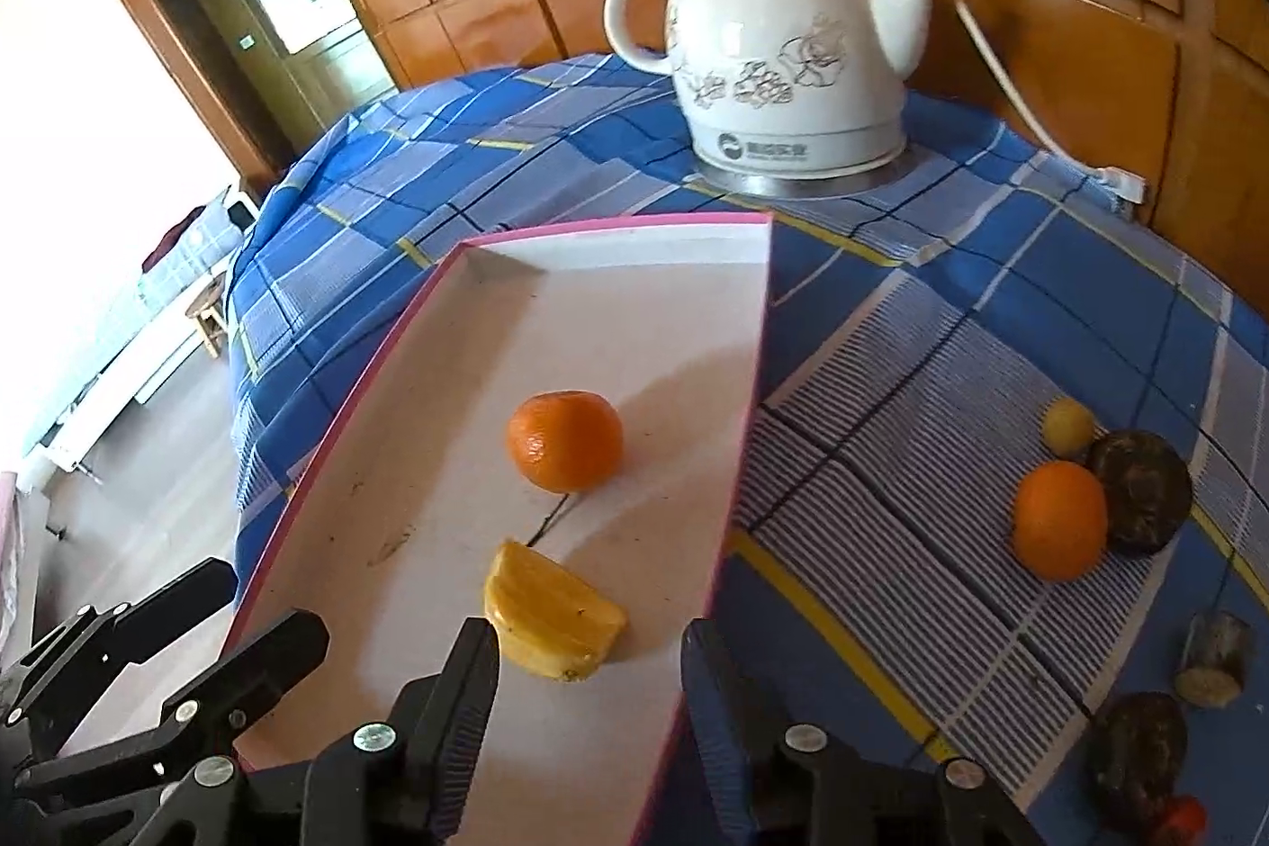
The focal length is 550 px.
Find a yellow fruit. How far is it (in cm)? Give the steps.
Location: (557, 625)
Endpoints: (485, 582), (606, 656)
Size in the image = √((606 − 485)² + (656 − 582)²) = 142 px
Actual size ≈ 4.3 cm
Distance from the camera = focal length × actual size / size in the image = 550 × 4.3 / 142 = 16.7 cm
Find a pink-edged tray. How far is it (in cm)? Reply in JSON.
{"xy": [647, 312], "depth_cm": 25.5}
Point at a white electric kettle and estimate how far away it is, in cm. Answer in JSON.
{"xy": [787, 57], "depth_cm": 20.9}
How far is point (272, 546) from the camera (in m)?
0.22
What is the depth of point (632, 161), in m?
0.35
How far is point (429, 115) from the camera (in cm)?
61.4
